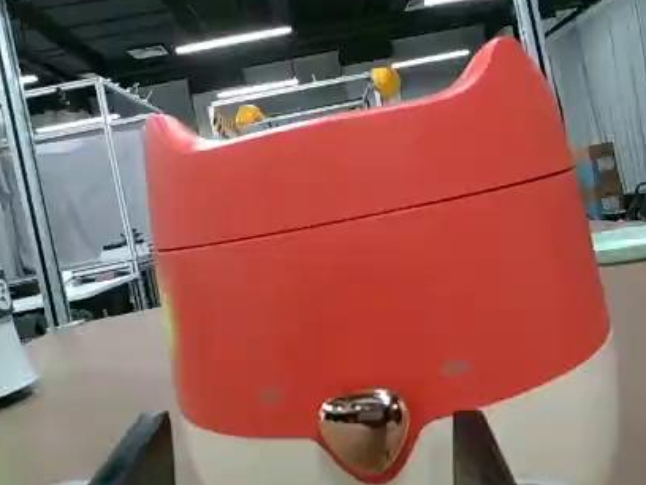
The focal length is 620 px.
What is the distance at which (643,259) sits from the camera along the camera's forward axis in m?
0.782

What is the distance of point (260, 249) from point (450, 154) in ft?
0.204

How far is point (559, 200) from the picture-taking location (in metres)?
0.196

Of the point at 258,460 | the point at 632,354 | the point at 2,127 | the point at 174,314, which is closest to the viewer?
the point at 258,460

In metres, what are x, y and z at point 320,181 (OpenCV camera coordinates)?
(-0.001, -0.018, 0.175)

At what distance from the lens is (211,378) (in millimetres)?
202

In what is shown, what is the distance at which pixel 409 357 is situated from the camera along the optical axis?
0.177m

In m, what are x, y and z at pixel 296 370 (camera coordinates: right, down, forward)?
(-0.008, 0.037, 0.183)

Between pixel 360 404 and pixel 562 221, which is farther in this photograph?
pixel 562 221

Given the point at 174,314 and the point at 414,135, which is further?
the point at 174,314

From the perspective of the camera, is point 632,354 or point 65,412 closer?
point 632,354

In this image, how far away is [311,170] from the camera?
0.575ft

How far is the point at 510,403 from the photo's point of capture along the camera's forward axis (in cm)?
18.2

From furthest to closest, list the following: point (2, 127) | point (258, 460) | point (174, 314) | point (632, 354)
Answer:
1. point (2, 127)
2. point (632, 354)
3. point (174, 314)
4. point (258, 460)

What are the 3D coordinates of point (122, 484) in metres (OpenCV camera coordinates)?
(-0.037, 0.044, 0.117)

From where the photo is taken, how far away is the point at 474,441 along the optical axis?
0.414ft

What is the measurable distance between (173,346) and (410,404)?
91 mm

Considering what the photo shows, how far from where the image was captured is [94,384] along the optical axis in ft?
2.343

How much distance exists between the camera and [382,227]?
0.571 ft

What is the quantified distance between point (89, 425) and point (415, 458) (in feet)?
1.479

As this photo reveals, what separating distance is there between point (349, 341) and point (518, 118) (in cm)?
8.6

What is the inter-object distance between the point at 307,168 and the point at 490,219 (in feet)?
0.182

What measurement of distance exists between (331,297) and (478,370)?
4.8 centimetres
